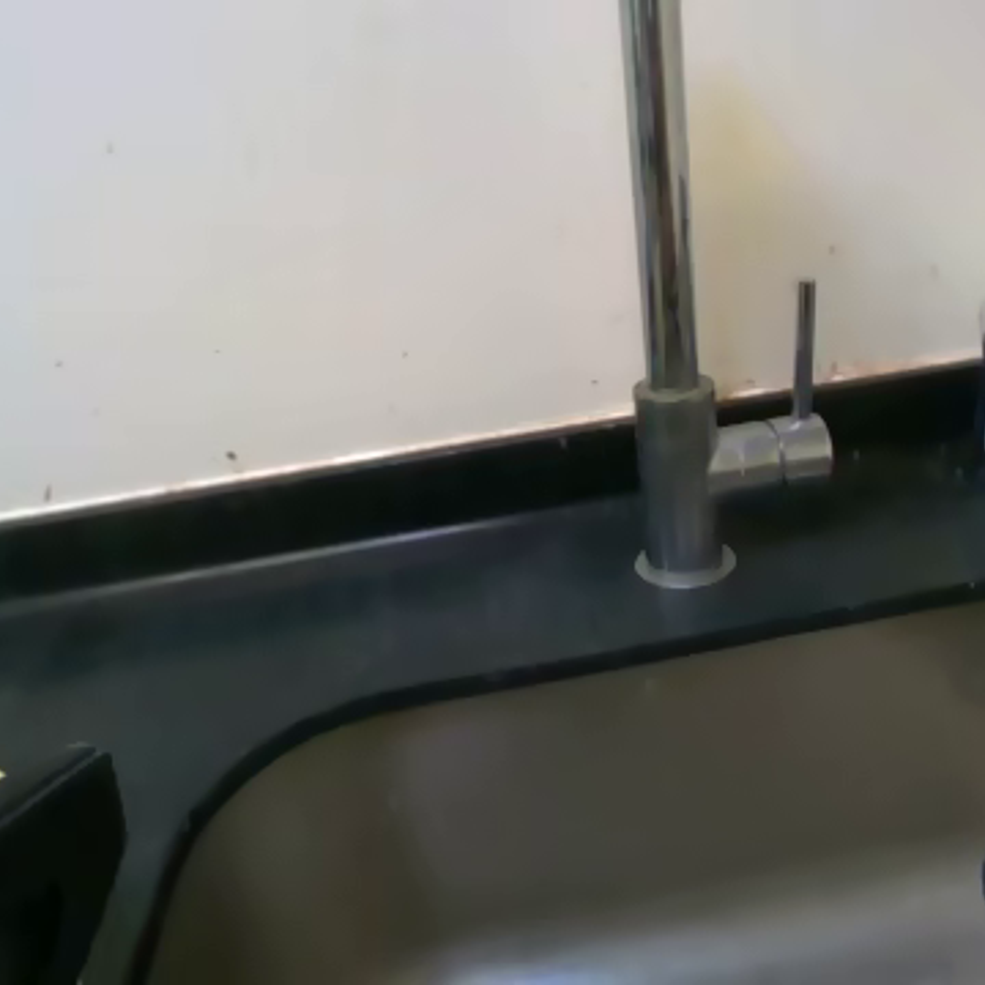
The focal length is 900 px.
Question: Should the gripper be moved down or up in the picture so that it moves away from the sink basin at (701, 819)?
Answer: Up

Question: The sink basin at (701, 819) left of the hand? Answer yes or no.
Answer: No

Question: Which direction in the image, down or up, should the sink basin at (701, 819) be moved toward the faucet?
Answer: Up

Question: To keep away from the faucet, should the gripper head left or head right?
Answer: Left

